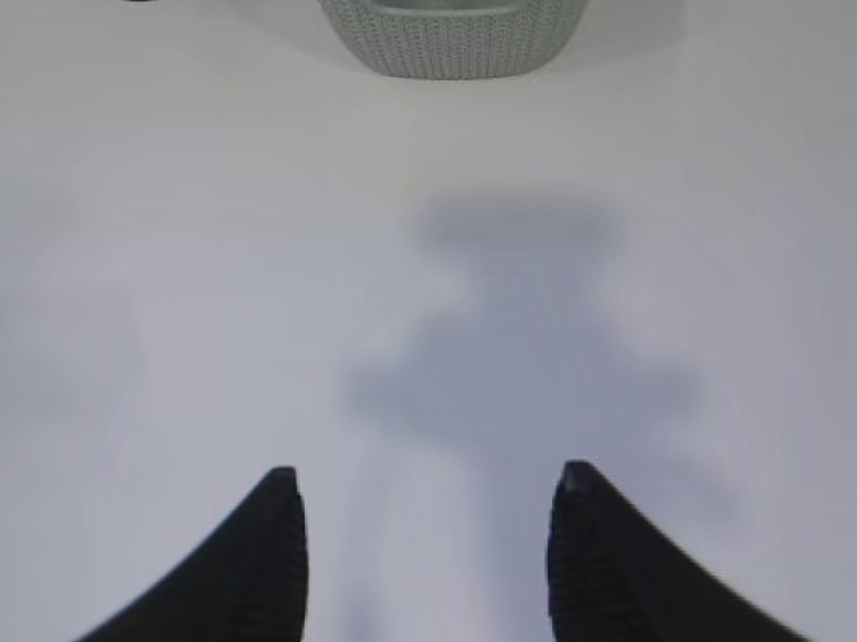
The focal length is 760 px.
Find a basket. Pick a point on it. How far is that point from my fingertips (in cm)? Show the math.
Where the fingertips would meet: at (423, 485), depth ≈ 12.1 cm
Basket: at (450, 19), depth ≈ 37.7 cm
Ahead = object depth − fingertip depth = 37.7 − 12.1 = 25.6 cm
Right of the fingertips ≈ 1.1 cm
Down from the fingertips ≈ -17.7 cm
Distance = √(ahead² + right² + down²) = √(25.6² + 1.1² + (-17.7)²) = 31.1 cm
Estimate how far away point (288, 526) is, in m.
0.10
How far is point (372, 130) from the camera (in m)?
0.44
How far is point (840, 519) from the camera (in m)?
0.36
